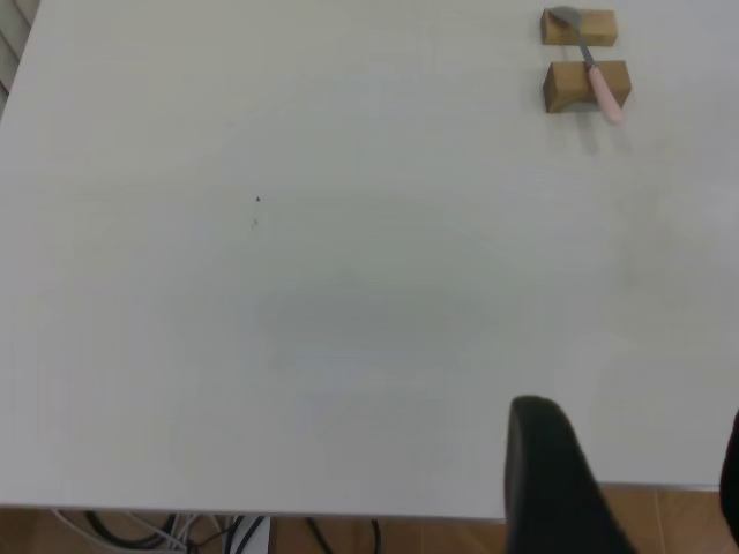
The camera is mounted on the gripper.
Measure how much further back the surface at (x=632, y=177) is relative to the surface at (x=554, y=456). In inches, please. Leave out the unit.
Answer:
18.0
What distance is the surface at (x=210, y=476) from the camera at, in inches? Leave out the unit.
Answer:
18.0
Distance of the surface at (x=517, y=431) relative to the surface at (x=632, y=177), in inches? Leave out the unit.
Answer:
19.4
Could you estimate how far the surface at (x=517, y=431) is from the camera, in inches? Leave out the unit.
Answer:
4.5
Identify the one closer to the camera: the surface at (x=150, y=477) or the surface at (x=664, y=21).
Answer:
surface at (x=150, y=477)
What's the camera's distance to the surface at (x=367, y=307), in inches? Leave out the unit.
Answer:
20.0
